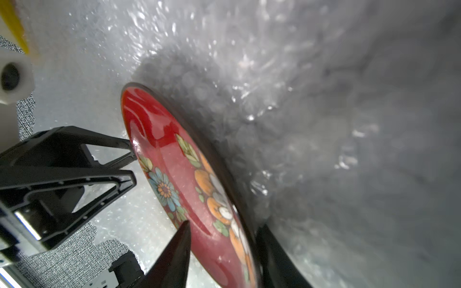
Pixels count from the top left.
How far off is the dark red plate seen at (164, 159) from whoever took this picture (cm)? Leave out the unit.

13.7

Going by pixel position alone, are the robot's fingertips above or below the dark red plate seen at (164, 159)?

below

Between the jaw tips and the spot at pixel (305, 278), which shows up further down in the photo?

the spot at pixel (305, 278)

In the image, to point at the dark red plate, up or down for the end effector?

up

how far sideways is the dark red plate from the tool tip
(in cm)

left: 5.3

